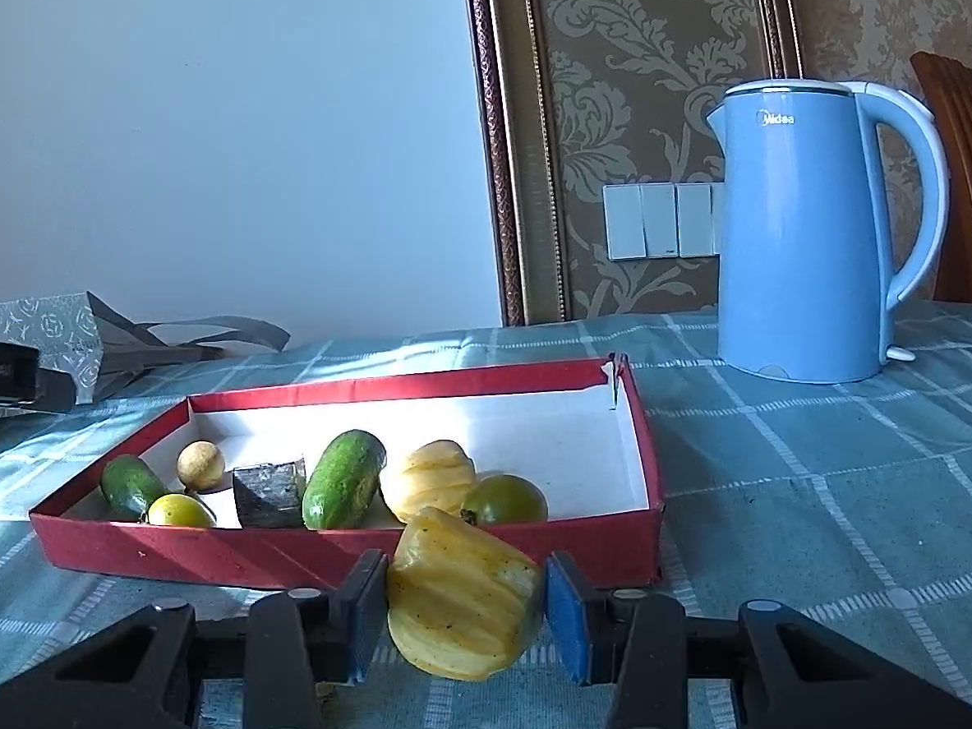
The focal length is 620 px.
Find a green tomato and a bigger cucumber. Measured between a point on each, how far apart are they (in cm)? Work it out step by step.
Green tomato: pixel (504, 500), depth ≈ 24.7 cm
Bigger cucumber: pixel (344, 478), depth ≈ 28.6 cm
Offset across the image ≈ 7.3 cm
Depth offset = 28.6 − 24.7 = 3.9 cm
Distance = √(offset across the image² + depth offset²) = √(7.3² + 3.9²) = 8.3 cm
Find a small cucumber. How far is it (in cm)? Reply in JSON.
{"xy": [131, 485], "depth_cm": 30.0}
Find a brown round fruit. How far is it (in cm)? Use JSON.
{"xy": [200, 465], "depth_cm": 33.9}
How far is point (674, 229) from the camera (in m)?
0.677
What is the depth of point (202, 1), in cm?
66.0
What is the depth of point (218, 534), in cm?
24.0
